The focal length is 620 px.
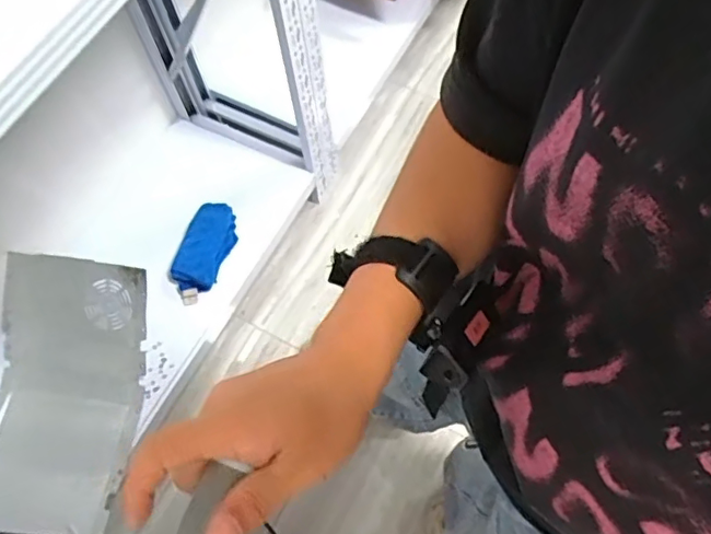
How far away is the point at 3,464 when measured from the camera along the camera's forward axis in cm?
120.6

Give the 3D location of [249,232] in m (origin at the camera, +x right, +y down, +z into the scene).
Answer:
(-0.239, -0.078, 1.402)

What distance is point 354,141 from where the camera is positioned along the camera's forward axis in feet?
5.401

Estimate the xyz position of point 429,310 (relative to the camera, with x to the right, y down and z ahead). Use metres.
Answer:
(0.045, 0.026, 0.375)

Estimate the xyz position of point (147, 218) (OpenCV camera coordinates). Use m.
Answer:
(-0.504, -0.118, 1.501)

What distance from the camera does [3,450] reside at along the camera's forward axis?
4.015ft

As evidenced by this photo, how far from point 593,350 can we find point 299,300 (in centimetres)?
116.5

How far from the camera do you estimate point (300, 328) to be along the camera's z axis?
143.2 cm

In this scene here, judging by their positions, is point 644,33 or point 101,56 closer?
point 644,33

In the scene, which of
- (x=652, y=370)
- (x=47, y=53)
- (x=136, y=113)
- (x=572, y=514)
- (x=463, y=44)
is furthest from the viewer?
(x=136, y=113)

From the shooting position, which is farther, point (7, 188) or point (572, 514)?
point (7, 188)

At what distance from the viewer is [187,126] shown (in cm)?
149.9

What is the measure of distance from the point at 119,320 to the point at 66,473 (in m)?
0.328

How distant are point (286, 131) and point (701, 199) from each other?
132.3 centimetres

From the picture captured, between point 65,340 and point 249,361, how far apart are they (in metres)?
0.385

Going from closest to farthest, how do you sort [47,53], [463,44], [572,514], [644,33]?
[644,33] → [572,514] → [463,44] → [47,53]

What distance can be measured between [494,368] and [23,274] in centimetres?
112.8

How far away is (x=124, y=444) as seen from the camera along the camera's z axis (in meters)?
1.218

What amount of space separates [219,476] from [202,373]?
1099 mm

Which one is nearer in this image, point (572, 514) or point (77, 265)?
point (572, 514)

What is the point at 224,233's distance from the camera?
4.470 feet

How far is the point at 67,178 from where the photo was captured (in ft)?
4.345

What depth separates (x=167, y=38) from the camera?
1.316m
